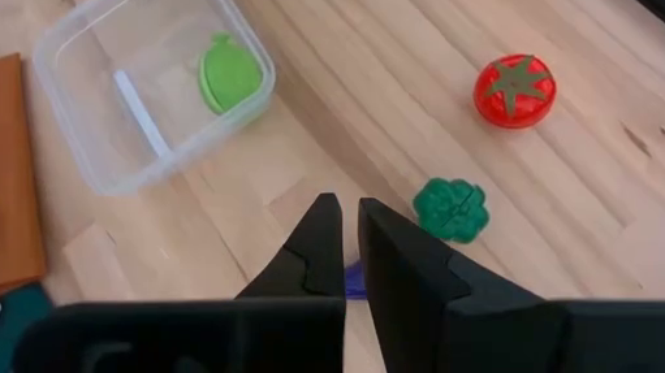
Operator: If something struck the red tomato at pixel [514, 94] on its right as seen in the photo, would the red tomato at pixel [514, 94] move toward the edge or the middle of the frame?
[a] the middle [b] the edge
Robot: a
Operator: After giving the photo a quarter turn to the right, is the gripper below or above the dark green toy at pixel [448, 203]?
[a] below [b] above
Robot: b
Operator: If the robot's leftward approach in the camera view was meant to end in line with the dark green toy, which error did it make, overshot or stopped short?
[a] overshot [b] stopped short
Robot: a
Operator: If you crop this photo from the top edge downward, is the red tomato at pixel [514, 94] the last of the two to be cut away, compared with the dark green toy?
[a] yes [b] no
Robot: b
